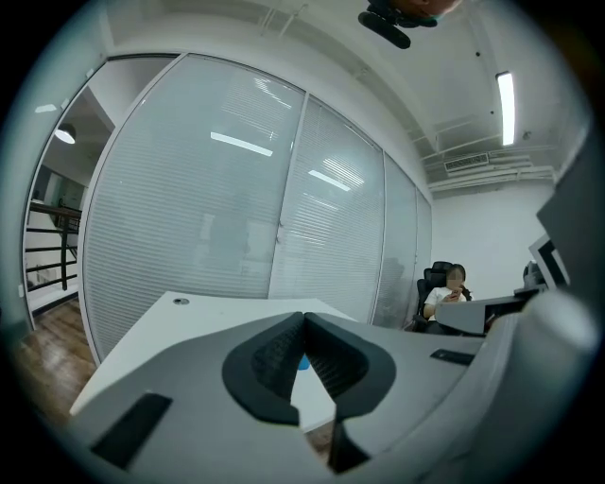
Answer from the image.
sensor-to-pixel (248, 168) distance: 68 centimeters.
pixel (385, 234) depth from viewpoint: 126 centimeters.
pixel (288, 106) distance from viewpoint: 79 centimeters.
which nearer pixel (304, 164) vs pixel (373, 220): Pixel (304, 164).
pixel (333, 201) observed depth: 95 centimeters.
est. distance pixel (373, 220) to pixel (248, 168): 108 centimeters.
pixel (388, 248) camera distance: 131 centimeters.
